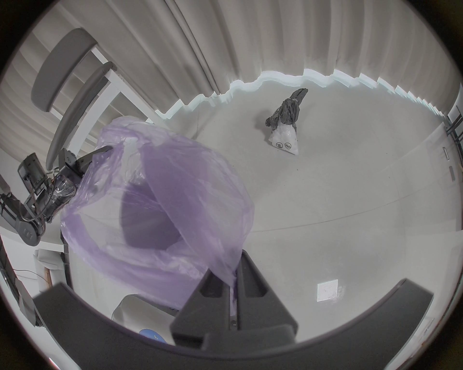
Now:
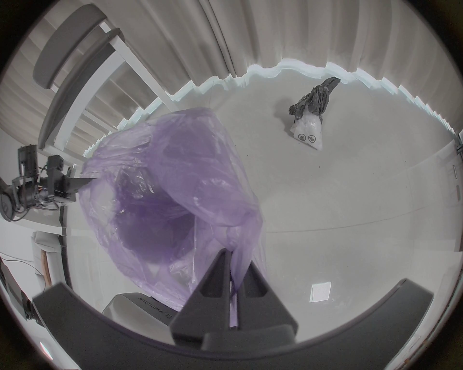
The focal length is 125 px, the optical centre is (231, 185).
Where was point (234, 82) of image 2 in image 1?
[218, 98]
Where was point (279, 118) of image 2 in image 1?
[259, 129]
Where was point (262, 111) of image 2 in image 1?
[245, 124]
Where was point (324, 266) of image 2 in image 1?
[311, 258]
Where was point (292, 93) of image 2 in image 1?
[271, 104]
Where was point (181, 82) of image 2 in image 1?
[171, 101]
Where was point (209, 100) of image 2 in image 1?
[197, 117]
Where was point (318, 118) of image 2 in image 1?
[292, 127]
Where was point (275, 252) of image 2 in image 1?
[264, 249]
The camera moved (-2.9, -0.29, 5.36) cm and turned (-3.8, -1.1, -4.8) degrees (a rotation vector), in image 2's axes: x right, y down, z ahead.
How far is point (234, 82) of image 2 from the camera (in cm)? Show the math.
Same point in image 1: (218, 98)
Lens distortion: too large to triangulate
Depth: about 51.8 cm
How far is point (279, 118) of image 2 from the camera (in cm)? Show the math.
Same point in image 1: (259, 129)
Lens distortion: too large to triangulate
Depth: about 39.3 cm
